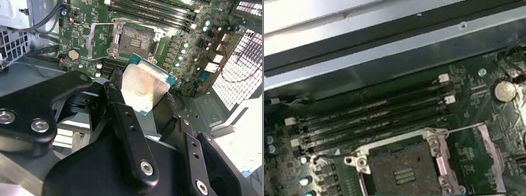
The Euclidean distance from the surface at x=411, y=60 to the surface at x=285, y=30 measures 163 millimeters.
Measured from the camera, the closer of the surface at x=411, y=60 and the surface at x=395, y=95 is the surface at x=411, y=60.
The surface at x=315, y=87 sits 308 millimeters from the camera.
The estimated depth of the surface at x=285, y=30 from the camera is 378 millimeters.
